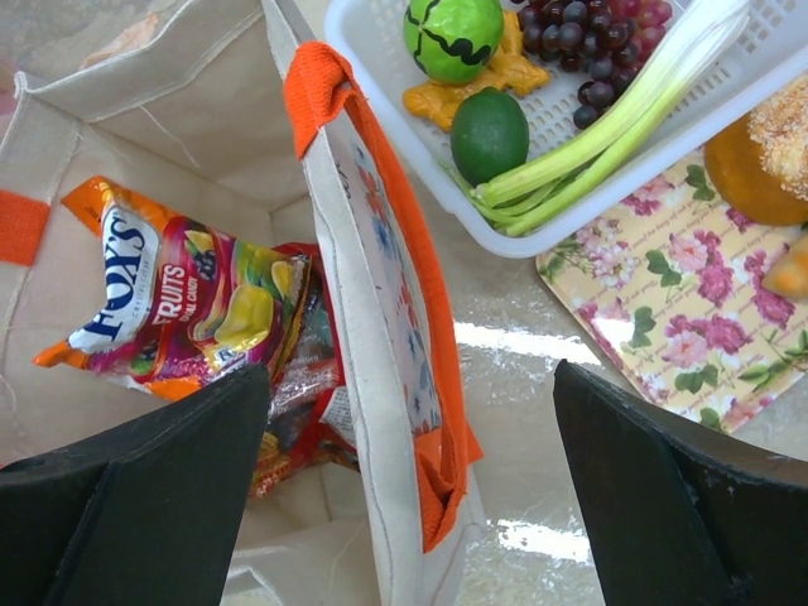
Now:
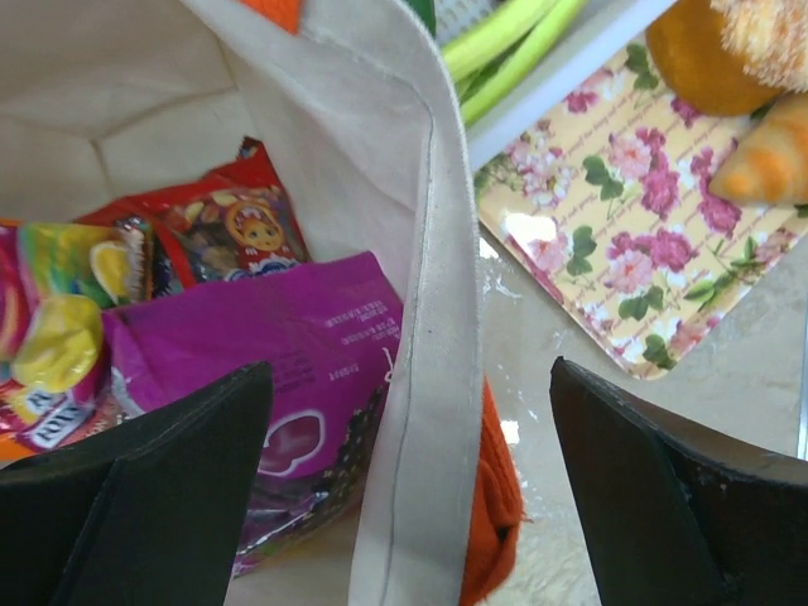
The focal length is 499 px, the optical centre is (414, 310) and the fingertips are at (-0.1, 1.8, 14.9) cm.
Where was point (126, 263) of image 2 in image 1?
[292, 276]
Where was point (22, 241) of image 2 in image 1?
[235, 248]
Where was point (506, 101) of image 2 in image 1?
[579, 201]
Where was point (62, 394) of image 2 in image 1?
[241, 353]
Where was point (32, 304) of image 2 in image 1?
[232, 286]
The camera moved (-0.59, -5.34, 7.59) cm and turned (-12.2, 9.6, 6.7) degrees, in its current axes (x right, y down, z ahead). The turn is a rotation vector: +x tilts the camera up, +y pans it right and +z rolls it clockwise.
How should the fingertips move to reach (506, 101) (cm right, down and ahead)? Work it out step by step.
In image 1: (579, 201)
Lens distortion: small
Without the rotation = (579, 201) rotated by (12.2, -9.6, -6.7) degrees = (479, 74)
Disparity in x = 479 − 506 = -27 px
Pixels from centre = 479 − 414 = 65 px
Depth = (focal length × move right − pixels from centre × move ahead) ÷ disparity = (499 × (-0.59) − 65 × 7.59) ÷ (-27) = (-294.41 − 493.35) ÷ (-27) = -787.76 ÷ (-27) = 29.2 cm
Right of the camera ≈ 5.5 cm
Down from the camera ≈ -12.3 cm
Offset = (right, down, depth) − fingertips = (5.5, -12.3, 29.2) − (-0.1, 1.8, 14.9) = (5.6, -14.1, 14.3) cm
Between the fingers? no
